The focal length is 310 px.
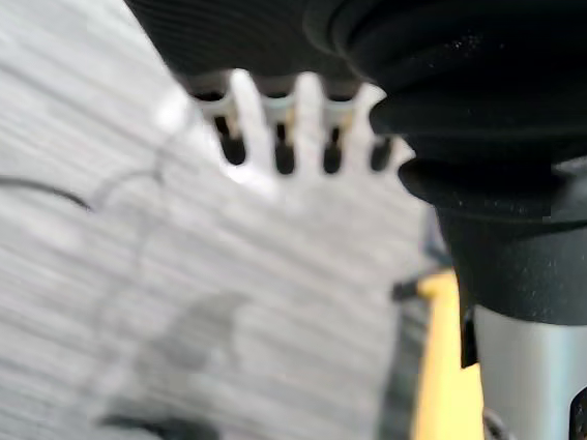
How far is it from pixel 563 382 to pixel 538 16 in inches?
3.33

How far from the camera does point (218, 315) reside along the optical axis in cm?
59.0

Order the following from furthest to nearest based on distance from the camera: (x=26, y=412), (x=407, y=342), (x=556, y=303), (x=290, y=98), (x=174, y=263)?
(x=407, y=342), (x=174, y=263), (x=26, y=412), (x=290, y=98), (x=556, y=303)

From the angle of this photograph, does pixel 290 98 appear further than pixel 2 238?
No

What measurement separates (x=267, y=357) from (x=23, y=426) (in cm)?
37.0

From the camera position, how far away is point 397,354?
0.730m

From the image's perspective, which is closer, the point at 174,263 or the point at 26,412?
the point at 26,412

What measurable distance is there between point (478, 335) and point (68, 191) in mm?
656

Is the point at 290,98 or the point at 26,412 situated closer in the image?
the point at 290,98

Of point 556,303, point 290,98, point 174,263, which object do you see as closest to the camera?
point 556,303

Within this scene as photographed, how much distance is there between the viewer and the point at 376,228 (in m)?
0.865

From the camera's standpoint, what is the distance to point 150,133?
673 mm

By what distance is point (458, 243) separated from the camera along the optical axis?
0.269ft

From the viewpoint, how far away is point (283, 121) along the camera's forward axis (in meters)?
0.159

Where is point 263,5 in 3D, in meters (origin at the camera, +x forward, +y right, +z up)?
(0.074, -0.007, 0.049)

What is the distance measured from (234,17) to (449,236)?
77 mm

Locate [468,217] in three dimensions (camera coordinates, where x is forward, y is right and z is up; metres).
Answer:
(0.072, 0.040, 0.000)

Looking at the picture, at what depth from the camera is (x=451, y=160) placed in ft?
0.240

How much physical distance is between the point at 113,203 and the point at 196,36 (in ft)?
1.924

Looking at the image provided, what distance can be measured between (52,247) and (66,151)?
0.606 feet

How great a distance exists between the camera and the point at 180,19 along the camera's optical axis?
0.079m

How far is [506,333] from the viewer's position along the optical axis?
8.2cm

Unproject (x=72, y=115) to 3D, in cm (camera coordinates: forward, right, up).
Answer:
(61.4, -42.1, 19.9)
